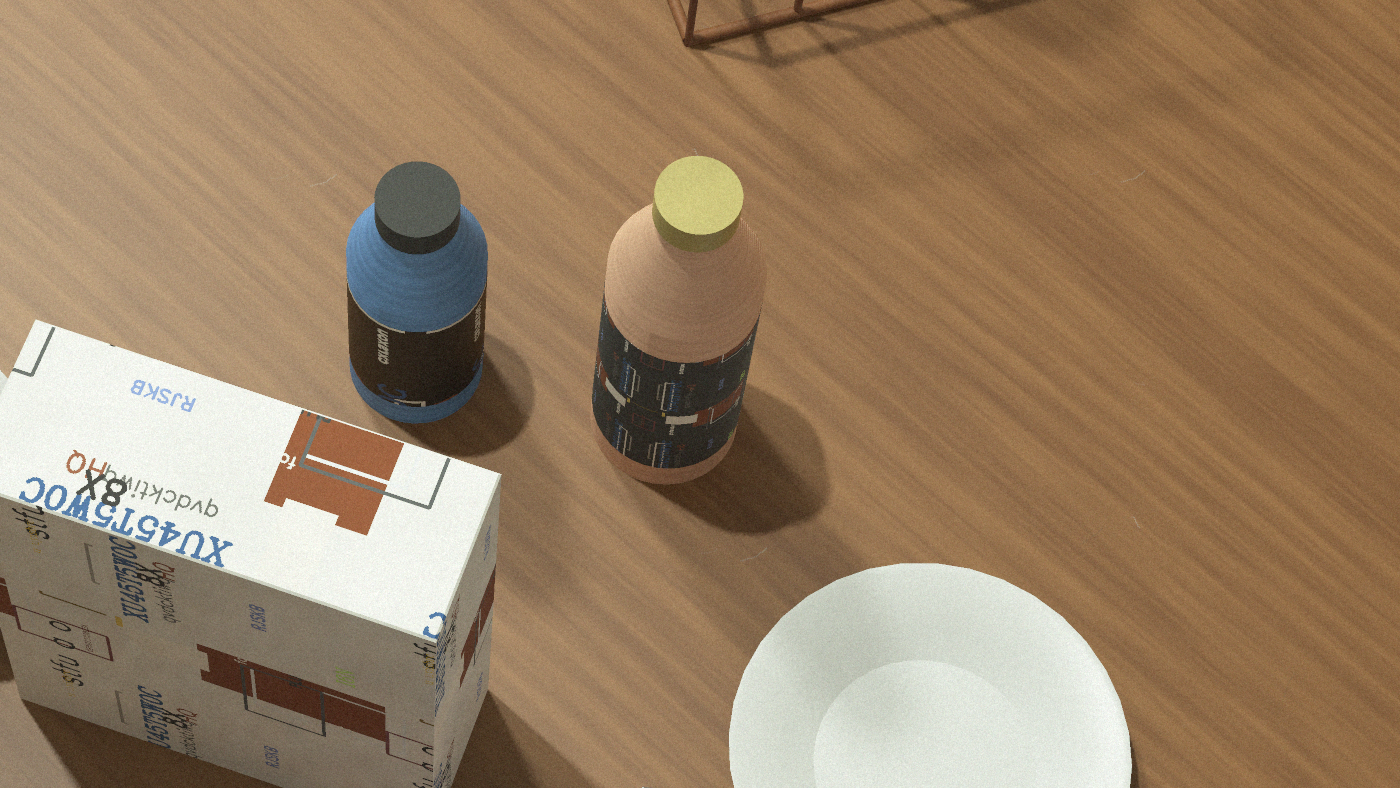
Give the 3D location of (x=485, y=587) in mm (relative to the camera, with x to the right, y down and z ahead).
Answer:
(-72, 65, 1189)

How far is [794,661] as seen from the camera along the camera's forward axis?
1304mm

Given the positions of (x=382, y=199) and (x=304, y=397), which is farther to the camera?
(x=304, y=397)

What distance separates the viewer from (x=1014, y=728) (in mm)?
1311

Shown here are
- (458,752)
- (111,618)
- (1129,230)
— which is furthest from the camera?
(1129,230)

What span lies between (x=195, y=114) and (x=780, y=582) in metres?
0.298

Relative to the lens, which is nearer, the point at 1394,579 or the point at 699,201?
the point at 699,201

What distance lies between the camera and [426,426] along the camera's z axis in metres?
1.349

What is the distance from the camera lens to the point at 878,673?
1.316 m

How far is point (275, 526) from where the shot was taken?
111.5 cm

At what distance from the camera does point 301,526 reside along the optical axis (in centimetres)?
111.6

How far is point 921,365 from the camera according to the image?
137.5cm

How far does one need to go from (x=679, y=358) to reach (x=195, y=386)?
0.626 feet

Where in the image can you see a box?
[240, 572]

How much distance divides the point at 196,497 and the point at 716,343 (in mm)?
211

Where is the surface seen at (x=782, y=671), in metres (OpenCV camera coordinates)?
(0.030, 0.101, 1.301)

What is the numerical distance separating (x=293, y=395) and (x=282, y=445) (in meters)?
0.224

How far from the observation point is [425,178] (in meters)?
1.244
